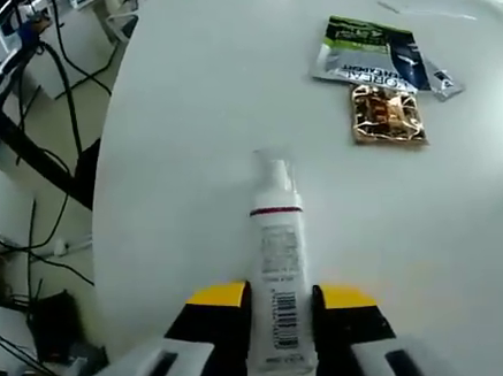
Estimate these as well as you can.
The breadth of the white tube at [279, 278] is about 2.5 cm.
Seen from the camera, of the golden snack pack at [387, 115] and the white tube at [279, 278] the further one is the golden snack pack.
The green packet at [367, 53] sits 22.2 cm from the camera.
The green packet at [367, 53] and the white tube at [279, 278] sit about 23.6 cm from each other.
